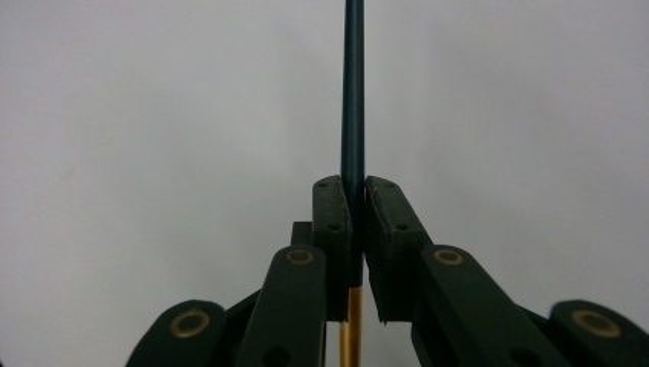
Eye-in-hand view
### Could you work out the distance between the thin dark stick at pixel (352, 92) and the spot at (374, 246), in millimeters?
~40 millimeters

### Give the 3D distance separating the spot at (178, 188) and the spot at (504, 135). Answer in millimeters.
~156 millimeters

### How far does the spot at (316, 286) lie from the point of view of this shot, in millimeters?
~60 millimeters

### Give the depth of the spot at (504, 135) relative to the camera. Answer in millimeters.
~155 millimeters

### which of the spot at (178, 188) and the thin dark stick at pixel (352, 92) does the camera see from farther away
The spot at (178, 188)

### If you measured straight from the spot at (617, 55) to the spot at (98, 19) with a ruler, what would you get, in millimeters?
~261 millimeters

